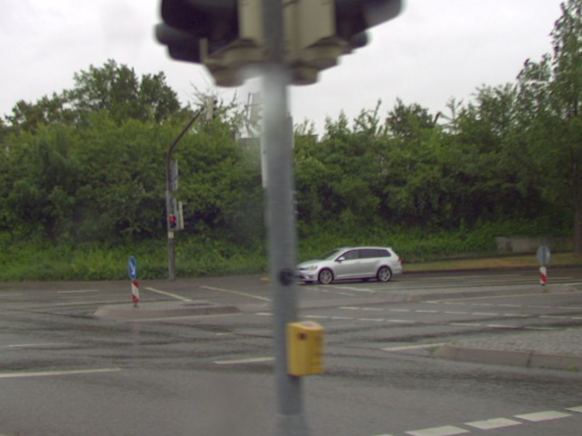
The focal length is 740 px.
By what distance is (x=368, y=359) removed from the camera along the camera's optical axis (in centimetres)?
1056

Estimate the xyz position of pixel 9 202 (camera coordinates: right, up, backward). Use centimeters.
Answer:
(-1542, 85, -3926)

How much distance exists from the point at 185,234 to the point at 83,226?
218 inches

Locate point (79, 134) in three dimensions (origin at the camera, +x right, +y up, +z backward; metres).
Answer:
(-12.29, 4.74, -42.31)

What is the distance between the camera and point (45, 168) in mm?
37811

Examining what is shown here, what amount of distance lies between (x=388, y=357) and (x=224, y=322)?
596 centimetres

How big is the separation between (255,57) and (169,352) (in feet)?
29.3

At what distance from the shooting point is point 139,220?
38316mm

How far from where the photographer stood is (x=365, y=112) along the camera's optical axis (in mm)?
43200

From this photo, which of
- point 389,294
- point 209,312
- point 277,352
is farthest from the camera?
point 389,294

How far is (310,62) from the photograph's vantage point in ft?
9.13

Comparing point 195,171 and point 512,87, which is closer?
point 195,171

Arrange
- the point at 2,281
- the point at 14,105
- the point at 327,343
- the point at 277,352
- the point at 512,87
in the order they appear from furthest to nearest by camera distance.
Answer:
the point at 14,105 → the point at 512,87 → the point at 2,281 → the point at 327,343 → the point at 277,352

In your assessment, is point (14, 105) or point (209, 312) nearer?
point (209, 312)

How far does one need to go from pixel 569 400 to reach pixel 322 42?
75.4 ft

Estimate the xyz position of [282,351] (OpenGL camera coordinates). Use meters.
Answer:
(-0.15, -2.00, -11.46)

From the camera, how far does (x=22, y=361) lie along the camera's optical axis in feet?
33.6

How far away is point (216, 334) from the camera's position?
13.8 metres

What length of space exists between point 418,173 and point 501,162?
5.67 metres

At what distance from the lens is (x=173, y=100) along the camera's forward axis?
176 ft

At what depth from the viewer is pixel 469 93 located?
146 feet

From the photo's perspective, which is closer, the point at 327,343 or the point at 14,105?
the point at 327,343

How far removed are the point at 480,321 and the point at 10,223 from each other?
30.9 metres
